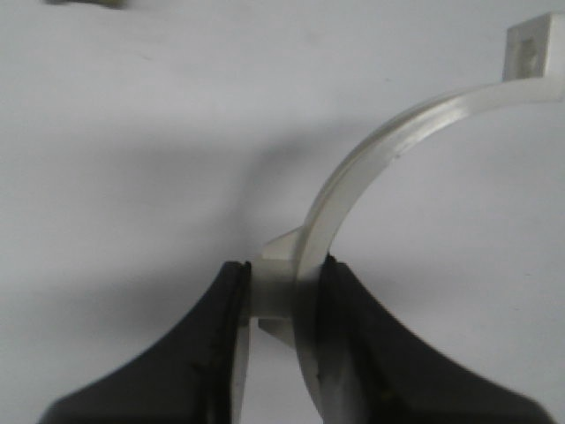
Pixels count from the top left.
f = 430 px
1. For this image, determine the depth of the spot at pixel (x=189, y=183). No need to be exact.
0.21m
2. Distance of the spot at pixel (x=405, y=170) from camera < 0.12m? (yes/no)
no
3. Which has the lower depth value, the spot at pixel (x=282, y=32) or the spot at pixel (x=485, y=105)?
the spot at pixel (x=485, y=105)
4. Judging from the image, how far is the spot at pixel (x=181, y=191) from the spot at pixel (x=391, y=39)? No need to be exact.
0.14m
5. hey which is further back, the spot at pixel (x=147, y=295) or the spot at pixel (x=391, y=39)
the spot at pixel (x=391, y=39)
